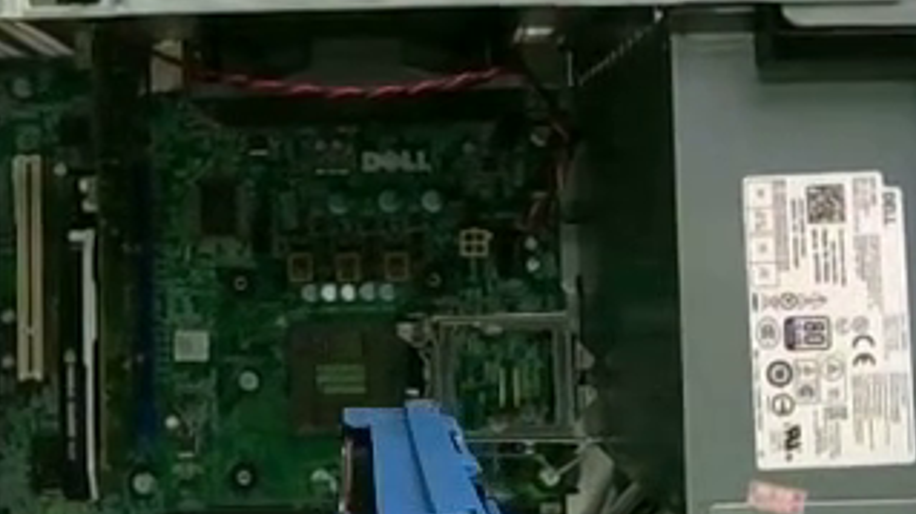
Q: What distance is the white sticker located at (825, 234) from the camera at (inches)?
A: 11.8
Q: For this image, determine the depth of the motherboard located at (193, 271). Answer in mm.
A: 442
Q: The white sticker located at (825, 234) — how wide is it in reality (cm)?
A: 4.3
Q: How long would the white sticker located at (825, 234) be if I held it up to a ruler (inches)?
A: 3.0
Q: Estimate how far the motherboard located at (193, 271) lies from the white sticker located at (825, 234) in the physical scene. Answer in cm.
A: 23.6
